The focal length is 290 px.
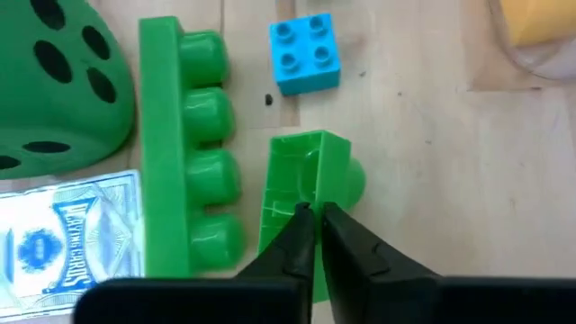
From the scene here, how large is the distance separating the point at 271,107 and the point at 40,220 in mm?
126

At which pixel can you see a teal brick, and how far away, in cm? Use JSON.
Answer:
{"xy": [304, 54], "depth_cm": 13.3}

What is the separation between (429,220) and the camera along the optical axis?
5.33 inches

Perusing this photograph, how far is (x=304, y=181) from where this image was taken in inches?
4.77

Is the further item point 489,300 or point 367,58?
point 367,58

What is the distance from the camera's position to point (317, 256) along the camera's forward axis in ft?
0.311

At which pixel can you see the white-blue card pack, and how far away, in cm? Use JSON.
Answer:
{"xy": [73, 238], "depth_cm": 13.6}

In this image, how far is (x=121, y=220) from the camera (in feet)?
0.441

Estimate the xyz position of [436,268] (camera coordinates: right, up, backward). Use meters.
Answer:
(0.067, -0.047, -0.132)

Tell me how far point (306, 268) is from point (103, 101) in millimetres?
131

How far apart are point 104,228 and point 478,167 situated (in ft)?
0.580

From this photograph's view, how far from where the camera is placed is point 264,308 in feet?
0.117

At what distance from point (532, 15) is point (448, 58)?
0.035 m

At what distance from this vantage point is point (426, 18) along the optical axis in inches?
5.85

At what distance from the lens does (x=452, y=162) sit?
0.138 m

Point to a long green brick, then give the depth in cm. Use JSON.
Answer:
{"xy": [180, 154], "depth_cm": 12.3}

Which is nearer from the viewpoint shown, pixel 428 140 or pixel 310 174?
pixel 310 174

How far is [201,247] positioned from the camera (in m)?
0.121

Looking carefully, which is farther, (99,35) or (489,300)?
(99,35)

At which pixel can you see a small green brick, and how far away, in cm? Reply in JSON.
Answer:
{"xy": [317, 194], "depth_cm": 10.3}

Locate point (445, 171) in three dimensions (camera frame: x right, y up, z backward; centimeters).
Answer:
(7.3, -0.3, -13.7)
